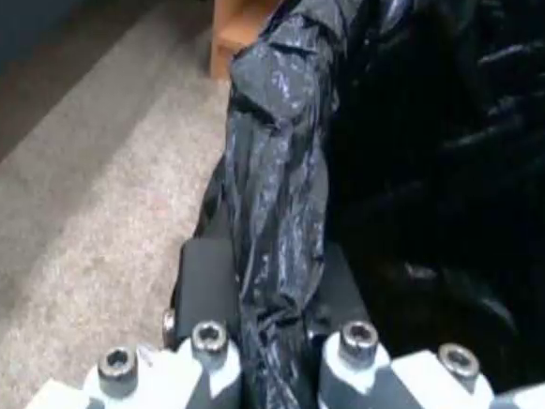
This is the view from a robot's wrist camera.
[INFO] d(the surface at (358, 328), the glossy black bin liner seen at (419, 83)): 10.9 cm
[INFO] the surface at (199, 267) depth (from camera): 11.0 cm
[INFO] the surface at (275, 139) camera distance: 11.4 cm
[INFO] which farther the surface at (79, 82) vs the surface at (372, 64): the surface at (79, 82)
[INFO] camera depth of the glossy black bin liner seen at (419, 83): 18.1 cm
[INFO] the surface at (0, 44) vs the surface at (113, 147) farther: the surface at (113, 147)
[INFO] est. distance the surface at (372, 64) to the surface at (275, 139): 6.4 cm
